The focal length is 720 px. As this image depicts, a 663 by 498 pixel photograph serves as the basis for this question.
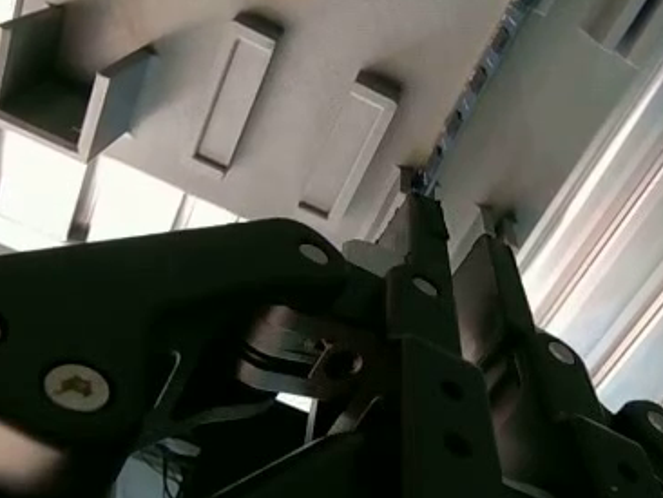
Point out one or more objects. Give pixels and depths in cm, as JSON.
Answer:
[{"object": "ram", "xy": [495, 47], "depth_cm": 25.6}]

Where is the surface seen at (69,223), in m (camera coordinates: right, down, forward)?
(-0.112, -0.010, 0.323)

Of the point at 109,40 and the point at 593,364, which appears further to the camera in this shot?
the point at 593,364

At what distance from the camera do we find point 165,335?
3.58 inches

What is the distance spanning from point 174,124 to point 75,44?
44 millimetres

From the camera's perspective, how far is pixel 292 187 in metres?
0.292

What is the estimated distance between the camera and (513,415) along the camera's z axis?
0.113 meters

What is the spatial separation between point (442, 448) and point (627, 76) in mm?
217

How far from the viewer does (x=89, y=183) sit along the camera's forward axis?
31.3 centimetres

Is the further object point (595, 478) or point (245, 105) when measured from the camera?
point (245, 105)

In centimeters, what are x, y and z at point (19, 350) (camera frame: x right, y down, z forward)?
(-3.2, 1.1, 7.6)

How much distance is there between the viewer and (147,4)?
26.9 cm

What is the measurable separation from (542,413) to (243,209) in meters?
0.210

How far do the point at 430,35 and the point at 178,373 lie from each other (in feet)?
0.644

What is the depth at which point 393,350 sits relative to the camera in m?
0.099

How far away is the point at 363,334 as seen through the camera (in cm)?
10.9

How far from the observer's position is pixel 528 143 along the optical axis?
27.3 cm
